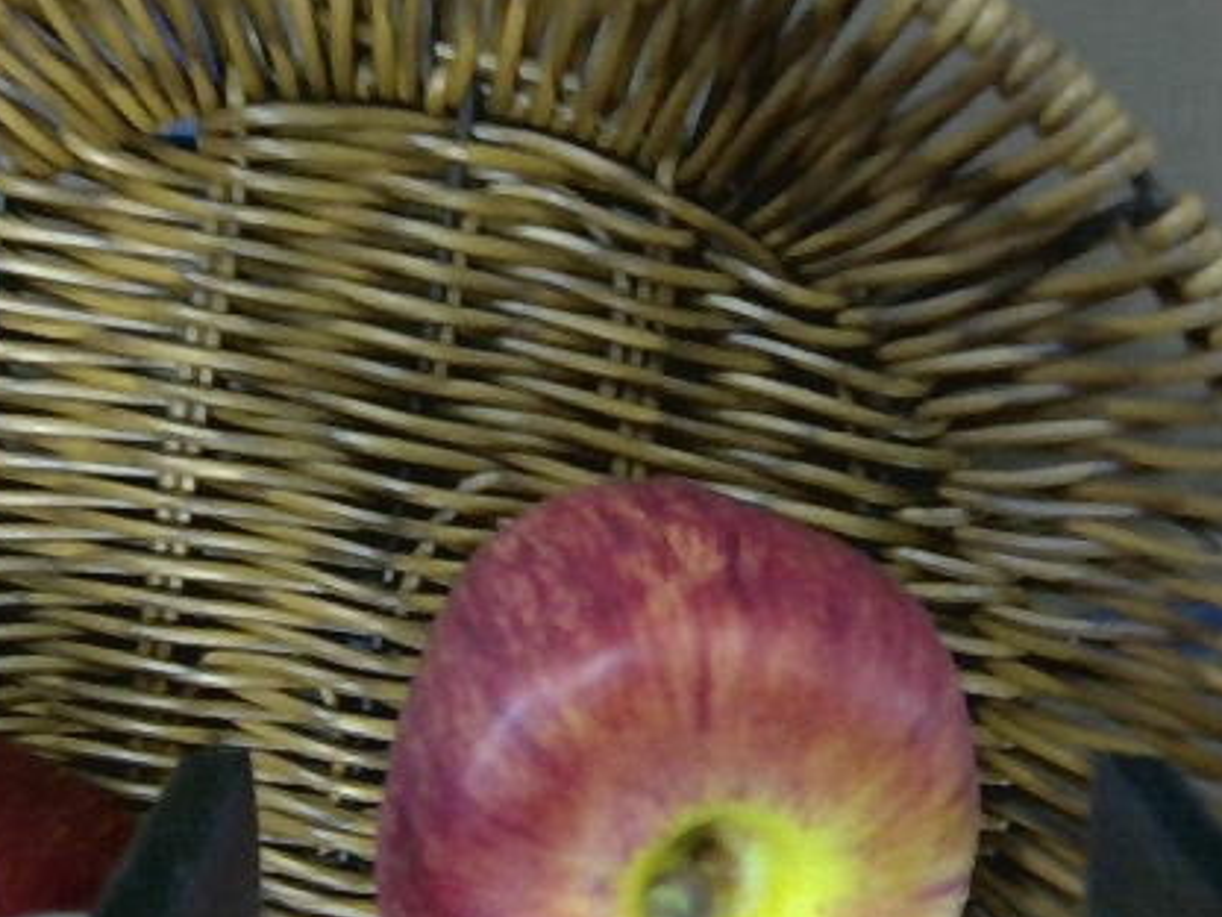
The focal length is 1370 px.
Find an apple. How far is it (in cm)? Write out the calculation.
Location: (682, 806)
Edges: (392, 764), (973, 764)
Size in pixels = 973 - 392 = 581 px
Actual size ≈ 6.2 cm
Distance = focal length × actual size / size in pixels = 1370 × 6.2 / 581 = 14.6 cm
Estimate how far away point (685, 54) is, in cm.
17.0
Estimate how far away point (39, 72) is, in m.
0.179
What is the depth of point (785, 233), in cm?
18.4
